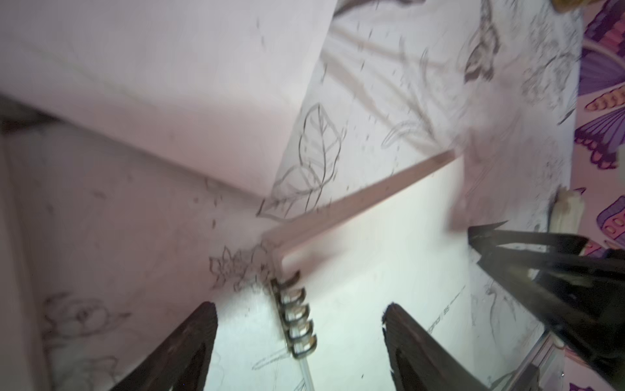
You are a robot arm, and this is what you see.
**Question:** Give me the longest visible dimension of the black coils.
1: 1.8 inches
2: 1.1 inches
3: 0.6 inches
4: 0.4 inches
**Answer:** 1

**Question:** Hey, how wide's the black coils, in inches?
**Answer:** 0.7 inches

